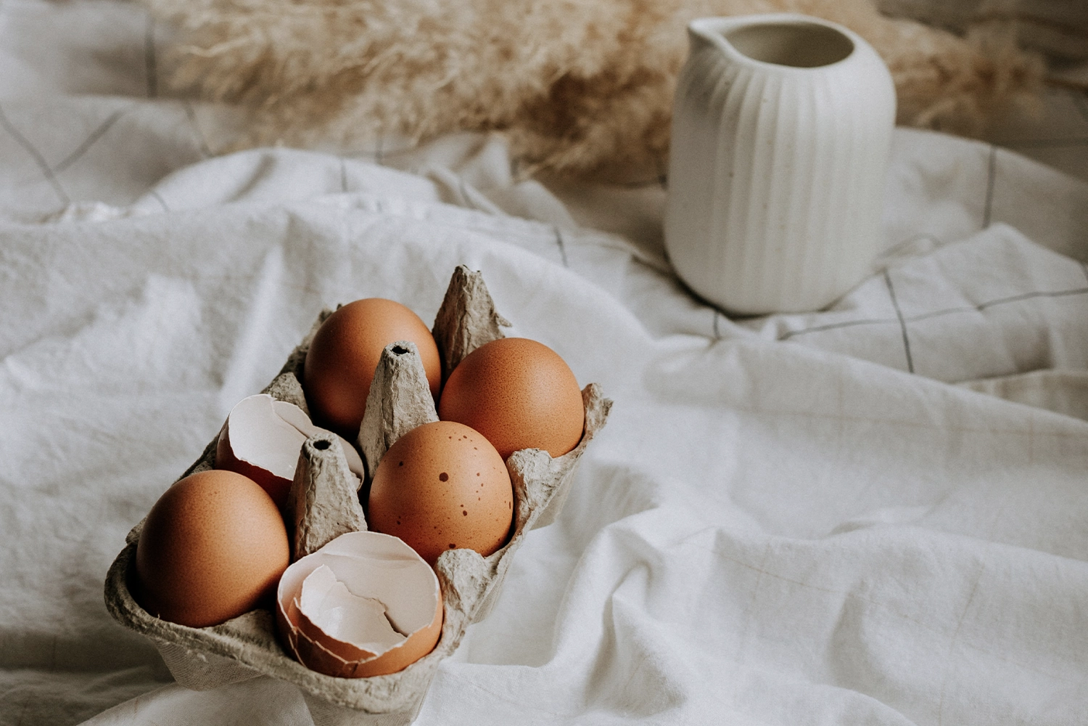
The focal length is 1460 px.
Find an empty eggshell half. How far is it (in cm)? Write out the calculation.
Pixel: (359, 606)
Endpoints: (276, 615), (439, 597)
Span in the image = √((439 - 276)² + (615 - 597)²) = 164 px
Actual span ≈ 4.4 cm
Depth = focal length · actual span / span in the image = 1460 · 4.4 / 164 = 39.2 cm
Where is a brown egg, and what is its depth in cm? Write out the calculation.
Pixel: (210, 549)
Endpoints: (151, 614), (265, 491)
Span in the image = √((265 - 151)² + (614 - 491)²) = 168 px
Actual span ≈ 4.4 cm
Depth = focal length · actual span / span in the image = 1460 · 4.4 / 168 = 38.2 cm
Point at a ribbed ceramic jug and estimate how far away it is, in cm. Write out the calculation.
Pixel: (778, 162)
Endpoints: (763, 313), (791, 14)
Span in the image = √((791 - 763)² + (313 - 14)²) = 300 px
Actual span ≈ 11.3 cm
Depth = focal length · actual span / span in the image = 1460 · 11.3 / 300 = 55.0 cm
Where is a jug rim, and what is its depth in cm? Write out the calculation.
Pixel: (740, 22)
Endpoints: (687, 30), (866, 46)
Span in the image = √((866 - 687)² + (46 - 30)²) = 180 px
Actual span ≈ 6.8 cm
Depth = focal length · actual span / span in the image = 1460 · 6.8 / 180 = 55.2 cm
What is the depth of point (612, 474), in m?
0.504
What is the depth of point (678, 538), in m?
0.471
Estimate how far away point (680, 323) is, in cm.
57.1
